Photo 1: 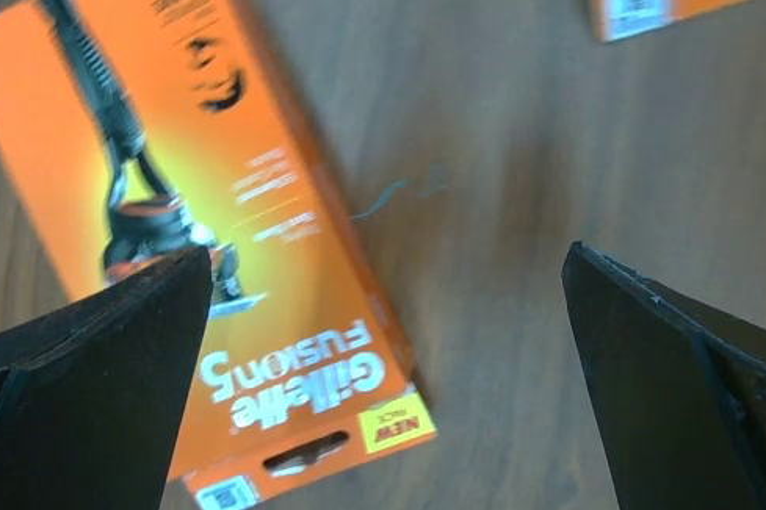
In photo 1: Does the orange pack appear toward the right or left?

left

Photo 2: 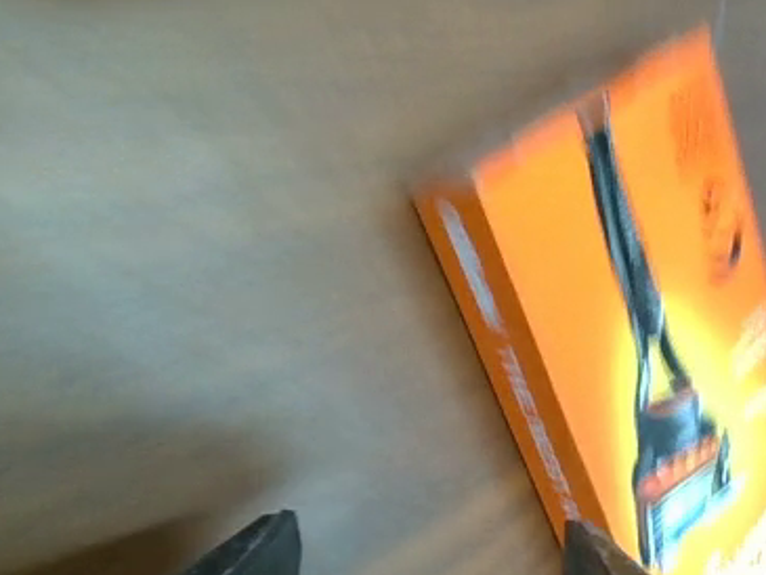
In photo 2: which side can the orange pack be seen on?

right

